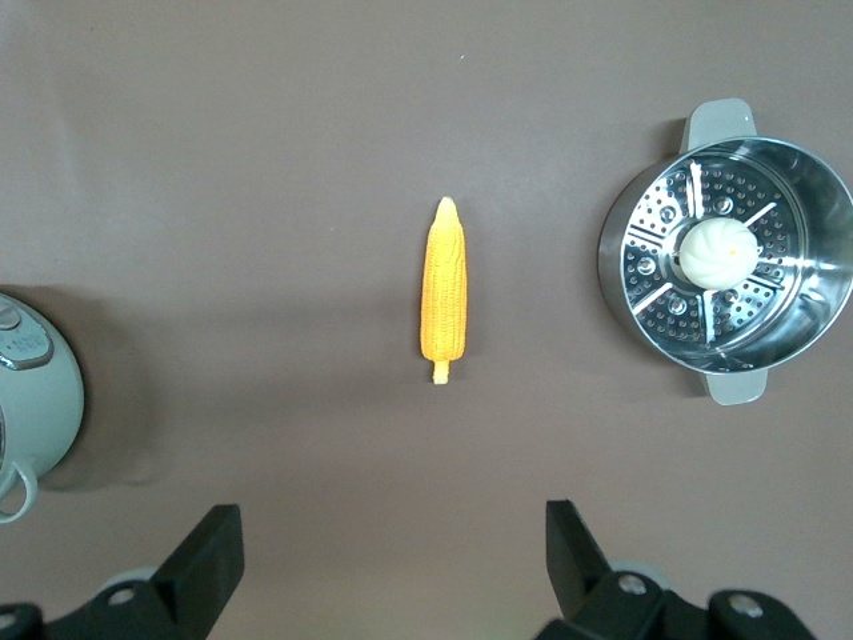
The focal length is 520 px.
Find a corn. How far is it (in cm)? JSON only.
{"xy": [443, 296], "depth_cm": 56.1}
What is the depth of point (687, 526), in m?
0.643
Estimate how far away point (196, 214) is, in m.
0.588
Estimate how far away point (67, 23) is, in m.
0.554
